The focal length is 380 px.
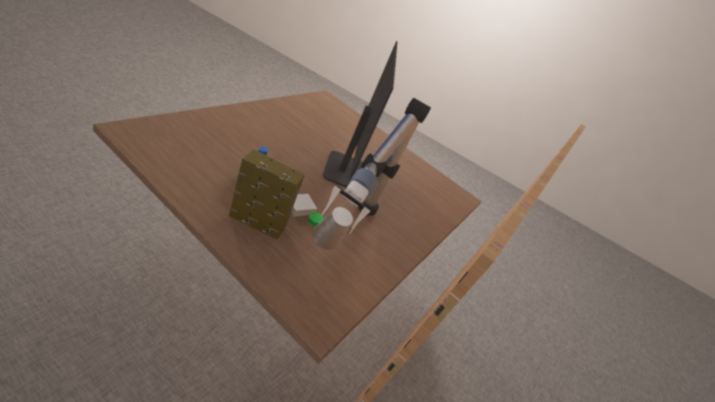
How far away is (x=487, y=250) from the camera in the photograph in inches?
22.23

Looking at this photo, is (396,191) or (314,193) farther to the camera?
(396,191)

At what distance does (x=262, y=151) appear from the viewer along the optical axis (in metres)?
1.25

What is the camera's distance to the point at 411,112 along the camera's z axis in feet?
3.69

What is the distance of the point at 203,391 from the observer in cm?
149.6

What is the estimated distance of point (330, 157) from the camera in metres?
1.55

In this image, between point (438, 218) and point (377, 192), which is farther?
point (438, 218)

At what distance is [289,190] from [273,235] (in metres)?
0.18

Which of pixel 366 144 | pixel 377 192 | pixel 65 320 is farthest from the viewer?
pixel 65 320

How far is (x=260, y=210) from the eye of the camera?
1071 mm

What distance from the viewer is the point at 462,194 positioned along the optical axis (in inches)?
69.09

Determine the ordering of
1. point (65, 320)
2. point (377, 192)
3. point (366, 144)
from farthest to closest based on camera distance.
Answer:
point (65, 320) > point (377, 192) > point (366, 144)

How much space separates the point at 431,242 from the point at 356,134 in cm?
48.2

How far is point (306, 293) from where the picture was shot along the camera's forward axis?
100.9 cm

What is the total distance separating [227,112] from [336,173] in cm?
51.1

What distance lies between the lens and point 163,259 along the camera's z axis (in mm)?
1869

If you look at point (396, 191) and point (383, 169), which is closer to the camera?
point (383, 169)

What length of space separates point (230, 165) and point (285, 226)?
0.33 m

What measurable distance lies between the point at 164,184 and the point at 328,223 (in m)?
0.53

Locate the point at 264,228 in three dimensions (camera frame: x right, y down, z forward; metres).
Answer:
(-0.270, 0.080, 1.103)

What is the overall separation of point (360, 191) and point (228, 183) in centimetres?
44.7

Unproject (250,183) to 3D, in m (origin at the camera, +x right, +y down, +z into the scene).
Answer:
(-0.289, -0.047, 1.029)

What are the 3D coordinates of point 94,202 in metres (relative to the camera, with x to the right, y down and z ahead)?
(-1.363, 0.010, 1.969)
